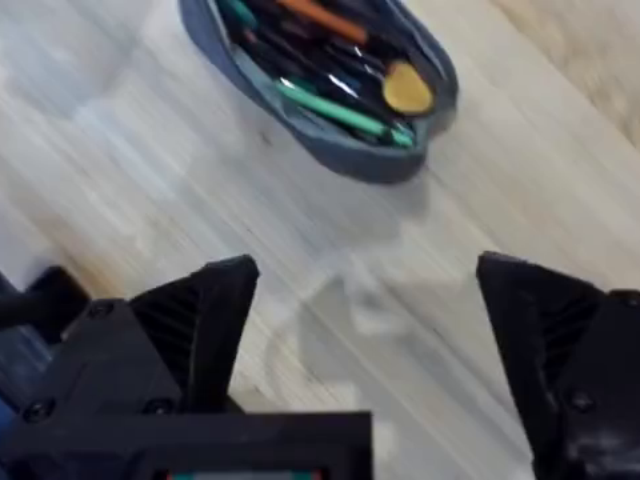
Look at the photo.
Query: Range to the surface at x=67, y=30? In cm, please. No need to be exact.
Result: 43 cm
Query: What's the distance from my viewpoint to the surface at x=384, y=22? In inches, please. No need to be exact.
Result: 14 in
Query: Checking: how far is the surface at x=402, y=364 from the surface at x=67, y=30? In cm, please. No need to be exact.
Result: 40 cm
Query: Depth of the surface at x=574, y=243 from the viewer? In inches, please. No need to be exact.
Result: 15 in
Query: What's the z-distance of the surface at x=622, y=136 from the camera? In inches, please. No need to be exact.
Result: 15 in
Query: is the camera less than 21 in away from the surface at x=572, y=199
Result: Yep
